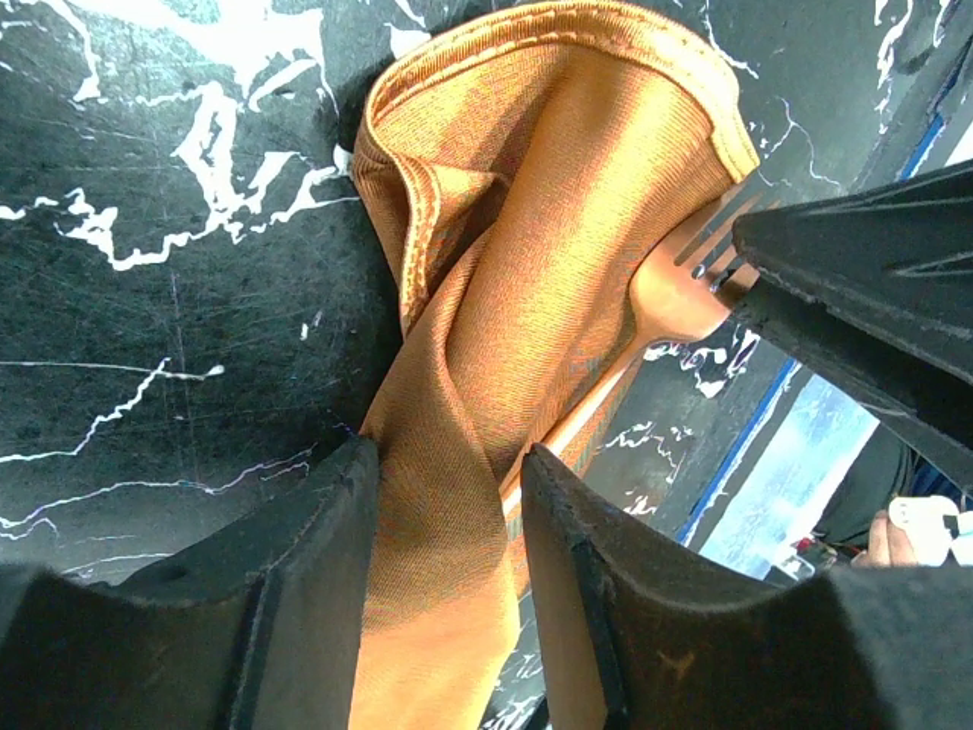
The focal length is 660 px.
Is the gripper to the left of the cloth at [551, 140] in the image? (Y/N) Y
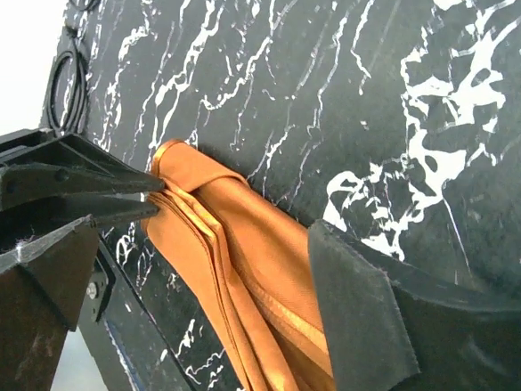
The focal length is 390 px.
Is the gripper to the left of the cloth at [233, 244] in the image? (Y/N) Y
